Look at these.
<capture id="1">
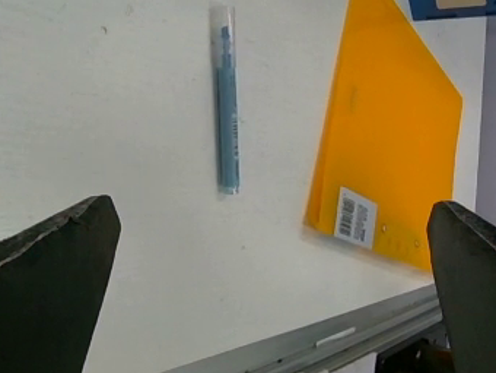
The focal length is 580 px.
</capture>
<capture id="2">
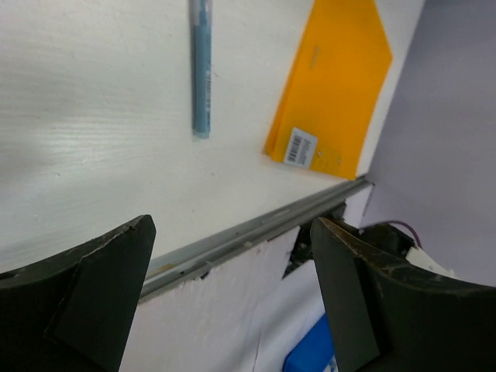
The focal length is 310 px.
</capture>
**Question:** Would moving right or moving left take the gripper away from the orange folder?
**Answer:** Left.

